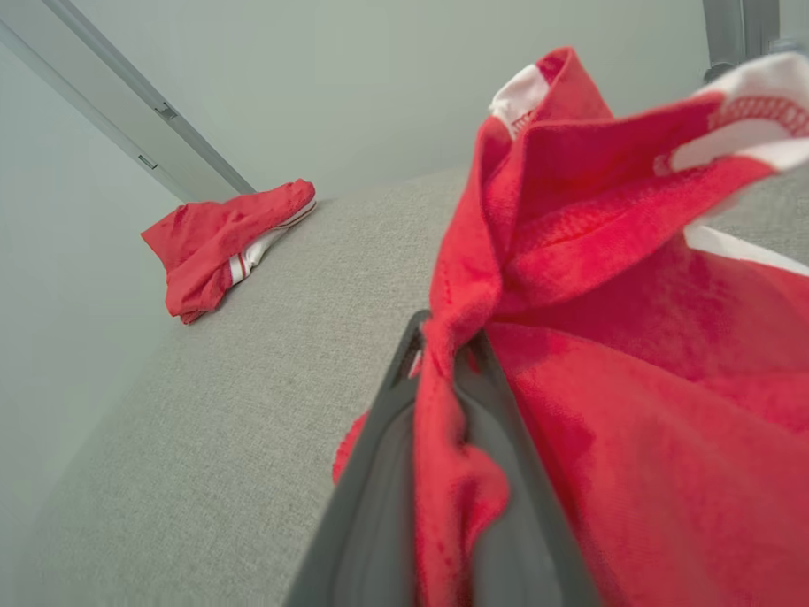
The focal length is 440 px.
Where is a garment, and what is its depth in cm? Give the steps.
Pixel: (210, 241)
Edges: (166, 279), (305, 180)
Size in pixels = sqrt((305 - 166)**2 + (279 - 180)**2) = 171 px
Real size ~ 19.2 cm
Distance = focal length * real size / size in pixels = 440 * 19.2 / 171 = 49.4 cm
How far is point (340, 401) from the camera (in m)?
0.269
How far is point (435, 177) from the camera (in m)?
0.421
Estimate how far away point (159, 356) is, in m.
0.476
